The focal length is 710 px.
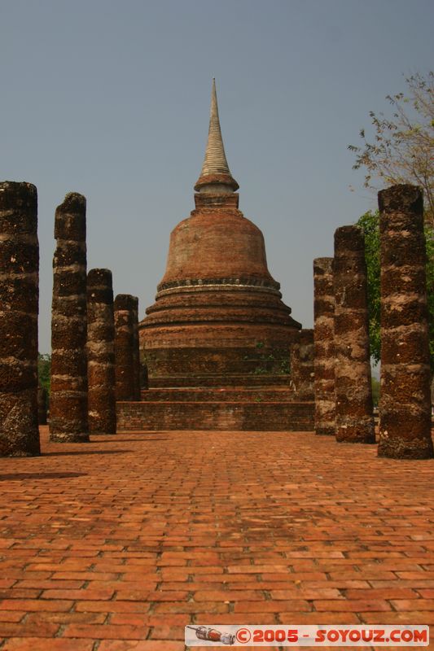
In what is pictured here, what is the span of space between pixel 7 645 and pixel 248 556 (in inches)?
64.4

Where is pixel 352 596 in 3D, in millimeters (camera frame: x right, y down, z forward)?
(627, 1260, 3279)

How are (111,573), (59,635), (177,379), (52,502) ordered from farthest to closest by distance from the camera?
(177,379), (52,502), (111,573), (59,635)

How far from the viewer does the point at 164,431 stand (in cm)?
1764

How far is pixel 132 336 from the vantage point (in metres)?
21.4

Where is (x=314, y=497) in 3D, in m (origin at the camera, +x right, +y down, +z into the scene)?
(0.83, 1.47, 6.03)

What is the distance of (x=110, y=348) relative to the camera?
53.6 feet

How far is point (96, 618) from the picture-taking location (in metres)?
3.03

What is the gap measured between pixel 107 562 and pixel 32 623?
0.93 meters

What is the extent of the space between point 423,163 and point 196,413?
30.0ft

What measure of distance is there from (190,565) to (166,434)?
12416 mm

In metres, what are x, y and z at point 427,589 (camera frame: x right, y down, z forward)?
(1.01, 1.27, 3.39)

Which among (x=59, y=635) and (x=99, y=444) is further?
(x=99, y=444)

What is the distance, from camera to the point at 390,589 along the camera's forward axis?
339 centimetres

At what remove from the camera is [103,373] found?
627 inches

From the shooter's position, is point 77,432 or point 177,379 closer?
point 77,432

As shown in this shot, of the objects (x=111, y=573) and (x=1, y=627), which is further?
(x=111, y=573)

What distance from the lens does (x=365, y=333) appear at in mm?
12430

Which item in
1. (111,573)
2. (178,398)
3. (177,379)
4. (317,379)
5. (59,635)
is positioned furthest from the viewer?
(177,379)

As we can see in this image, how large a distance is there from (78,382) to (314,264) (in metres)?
5.87

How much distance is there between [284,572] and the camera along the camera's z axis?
370 cm

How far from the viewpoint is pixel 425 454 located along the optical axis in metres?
9.49

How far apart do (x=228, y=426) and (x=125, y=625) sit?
51.8 ft
